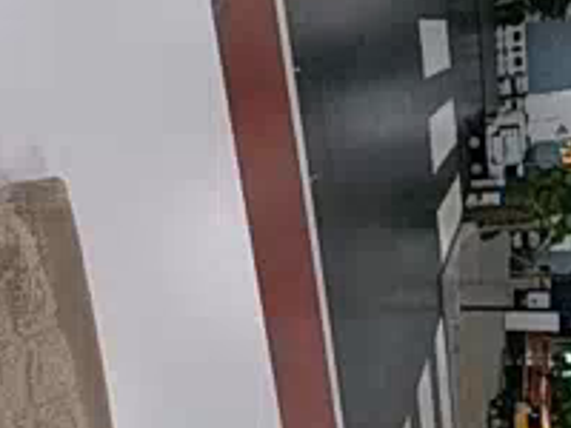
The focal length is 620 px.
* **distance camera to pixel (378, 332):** 4.15 m.
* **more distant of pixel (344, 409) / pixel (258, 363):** Pixel (344, 409).
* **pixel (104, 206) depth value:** 0.27 m.
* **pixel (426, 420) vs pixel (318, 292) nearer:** Pixel (318, 292).
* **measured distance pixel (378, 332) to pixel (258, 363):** 3.84 m.
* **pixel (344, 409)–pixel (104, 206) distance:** 3.30 m.
